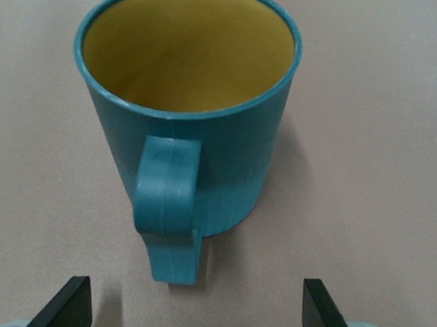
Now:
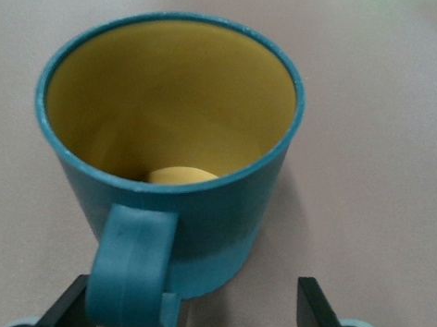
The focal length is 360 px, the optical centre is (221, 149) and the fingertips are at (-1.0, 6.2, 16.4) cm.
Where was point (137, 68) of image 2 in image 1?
[152, 30]
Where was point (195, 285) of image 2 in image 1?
[214, 220]
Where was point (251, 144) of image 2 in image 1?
[255, 92]
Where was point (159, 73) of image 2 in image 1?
[172, 34]
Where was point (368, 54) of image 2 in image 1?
[361, 17]
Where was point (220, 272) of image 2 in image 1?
[235, 210]
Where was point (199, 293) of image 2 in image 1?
[217, 230]
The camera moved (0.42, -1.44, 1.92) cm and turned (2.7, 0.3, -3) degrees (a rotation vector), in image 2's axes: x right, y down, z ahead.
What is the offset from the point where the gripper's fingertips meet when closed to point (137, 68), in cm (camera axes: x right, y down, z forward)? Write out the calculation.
Match in image 1: (152, 30)
Lens distortion: small
Corrected for the turn = (152, 30) rotated by (-2.7, -0.3, 3) degrees = (157, 45)
Shift in y = 45 - 68 = -23 px
Pixels from centre = 45 - 149 = -104 px
Depth = (focal length * move down - pixels from centre * move ahead) / shift = (360 * (-1.44) - (-104) * 1.92) / (-23) = (-518.4 - (-199.68)) / (-23) = -318.72 / (-23) = 13.9 cm
Right of the camera = (x - centre x) * depth / focal length = (137 - 221) * 13.9 / 360 = -3.2 cm
Down from the camera = (y - centre y) * depth / focal length = (68 - 149) * 13.9 / 360 = -3.1 cm
From the fingertips = (right, down, depth) - fingertips = (-3.2, -3.1, 13.9) - (-1.0, 6.2, 16.4) = (-2.2, -9.3, -2.5) cm
If I closed now, would that point be between the fingertips? no
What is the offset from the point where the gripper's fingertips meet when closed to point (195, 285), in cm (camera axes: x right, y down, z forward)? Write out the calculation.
Match in image 1: (214, 220)
Lens distortion: small
Corrected for the turn = (214, 220) rotated by (-2.7, -0.3, 3) degrees = (208, 237)
Shift in y = 237 - 285 = -48 px
Pixels from centre = 237 - 149 = 88 px
Depth = (focal length * move down - pixels from centre * move ahead) / shift = (360 * (-1.44) - 88 * 1.92) / (-48) = (-518.4 - 168.96) / (-48) = -687.36 / (-48) = 14.3 cm
Right of the camera = (x - centre x) * depth / focal length = (195 - 221) * 14.3 / 360 = -1.0 cm
Down from the camera = (y - centre y) * depth / focal length = (285 - 149) * 14.3 / 360 = 5.4 cm
From the fingertips = (right, down, depth) - fingertips = (-1.0, 5.4, 14.3) - (-1.0, 6.2, 16.4) = (0.0, -0.8, -2.1) cm
If I closed now, would that point be between the fingertips? yes
